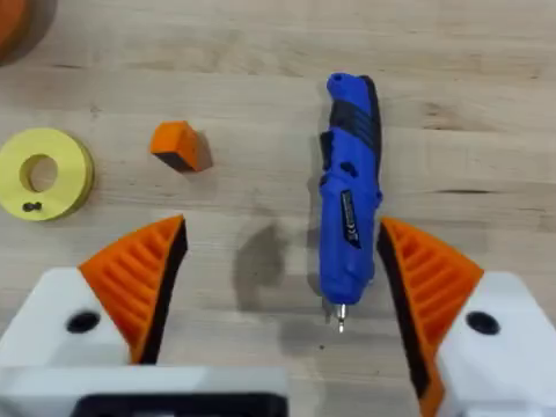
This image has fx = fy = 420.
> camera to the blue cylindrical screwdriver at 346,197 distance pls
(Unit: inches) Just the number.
14.0
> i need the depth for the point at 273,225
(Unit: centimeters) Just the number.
39.8
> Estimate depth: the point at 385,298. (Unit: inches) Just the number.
15.4
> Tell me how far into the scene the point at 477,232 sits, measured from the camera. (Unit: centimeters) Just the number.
39.5
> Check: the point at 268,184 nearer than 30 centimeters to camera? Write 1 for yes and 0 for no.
0
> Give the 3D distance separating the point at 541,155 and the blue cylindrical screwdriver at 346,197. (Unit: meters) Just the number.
0.199
